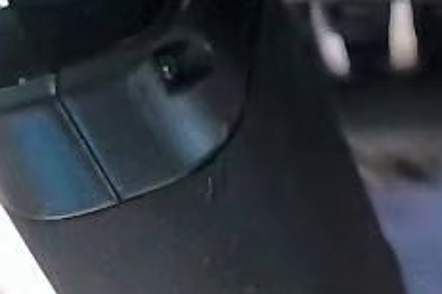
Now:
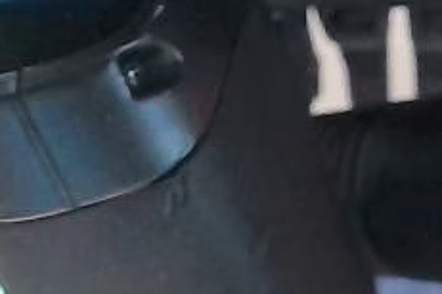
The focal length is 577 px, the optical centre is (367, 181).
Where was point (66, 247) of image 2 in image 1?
moved
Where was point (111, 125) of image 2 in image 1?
moved
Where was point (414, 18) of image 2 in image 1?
on the gripper
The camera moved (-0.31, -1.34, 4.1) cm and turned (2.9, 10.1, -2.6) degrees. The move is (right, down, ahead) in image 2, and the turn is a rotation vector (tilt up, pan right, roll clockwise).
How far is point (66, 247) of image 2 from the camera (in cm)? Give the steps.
Match in image 1: it moved, so can't triangulate
Estimated depth ≈ 6.6 cm
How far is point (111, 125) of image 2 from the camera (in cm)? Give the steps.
Match in image 1: it moved, so can't triangulate
Estimated depth ≈ 6.1 cm
